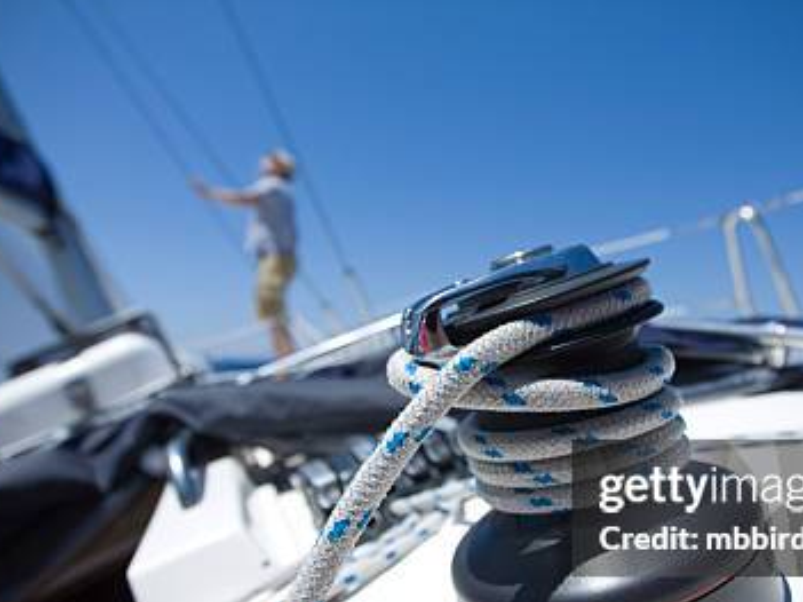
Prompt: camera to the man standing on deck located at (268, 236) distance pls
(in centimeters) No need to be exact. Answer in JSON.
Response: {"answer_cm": 328}

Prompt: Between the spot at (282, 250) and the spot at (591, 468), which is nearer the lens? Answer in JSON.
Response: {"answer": "spot at (591, 468)"}

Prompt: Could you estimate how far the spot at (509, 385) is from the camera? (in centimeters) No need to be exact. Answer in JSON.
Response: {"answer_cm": 70}

